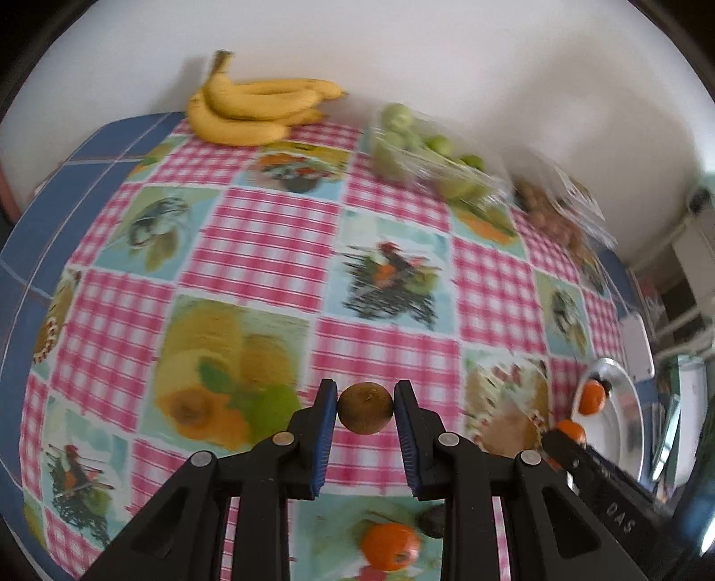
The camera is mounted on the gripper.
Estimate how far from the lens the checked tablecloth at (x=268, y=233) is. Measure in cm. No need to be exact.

About 23 cm

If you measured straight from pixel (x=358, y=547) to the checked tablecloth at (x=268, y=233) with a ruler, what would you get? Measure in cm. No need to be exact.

About 26 cm

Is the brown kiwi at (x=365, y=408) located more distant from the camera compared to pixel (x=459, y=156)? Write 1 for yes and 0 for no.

0

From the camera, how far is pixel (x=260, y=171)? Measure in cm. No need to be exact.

About 26 cm

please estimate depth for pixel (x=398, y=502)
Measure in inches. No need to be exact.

About 6 in

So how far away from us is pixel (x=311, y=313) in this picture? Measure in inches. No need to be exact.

About 8 in

